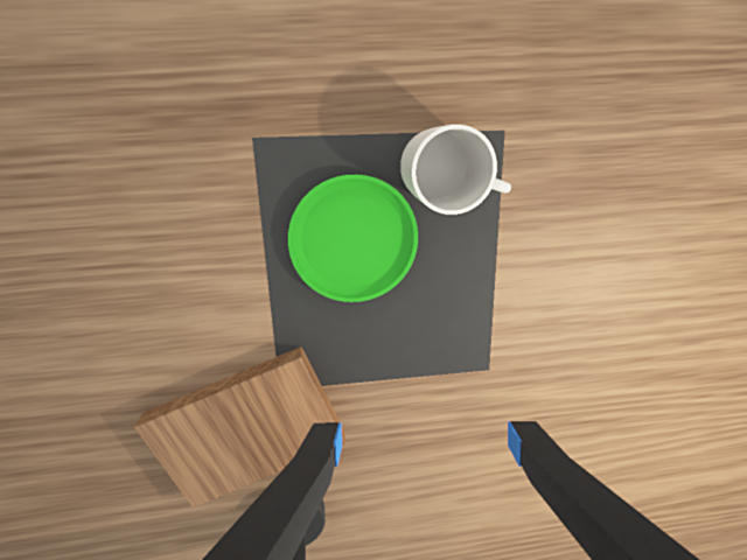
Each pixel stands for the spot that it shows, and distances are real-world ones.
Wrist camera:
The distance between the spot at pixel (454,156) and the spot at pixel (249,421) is 359mm.
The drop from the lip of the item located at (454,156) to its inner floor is 62mm.
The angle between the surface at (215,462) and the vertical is 90°.
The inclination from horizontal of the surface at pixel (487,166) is 88°.
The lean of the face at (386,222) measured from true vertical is 90°.
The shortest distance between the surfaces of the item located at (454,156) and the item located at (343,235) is 9mm.
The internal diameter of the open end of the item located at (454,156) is 71mm.
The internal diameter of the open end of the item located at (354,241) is 125mm.
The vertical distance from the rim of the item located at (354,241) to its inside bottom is 10mm.
